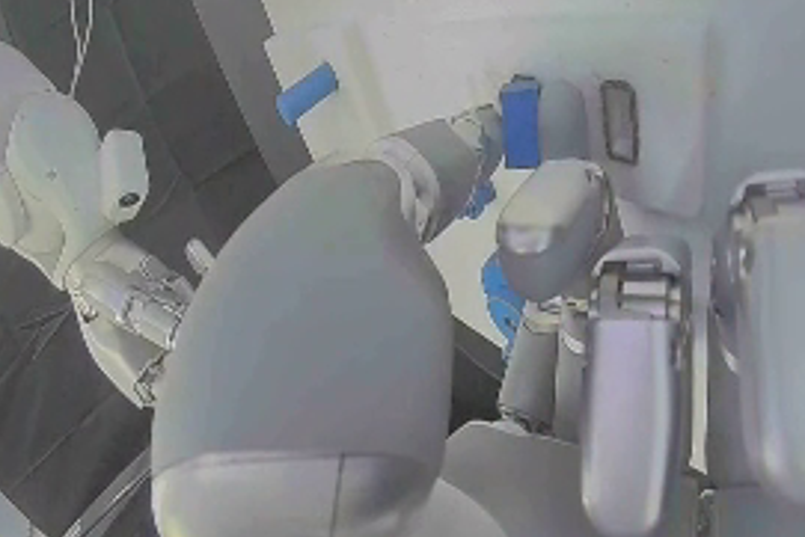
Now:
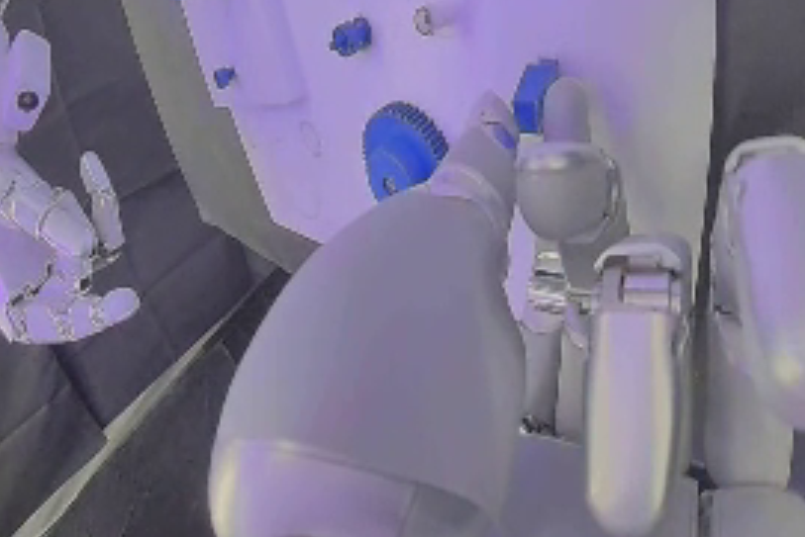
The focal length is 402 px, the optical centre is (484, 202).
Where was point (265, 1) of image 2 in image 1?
[378, 123]
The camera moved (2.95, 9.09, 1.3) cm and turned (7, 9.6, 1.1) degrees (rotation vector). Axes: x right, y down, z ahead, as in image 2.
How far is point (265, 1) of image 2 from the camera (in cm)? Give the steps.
In image 1: (378, 123)
Lens distortion: too large to triangulate
Depth by eye ≈ 21.5 cm
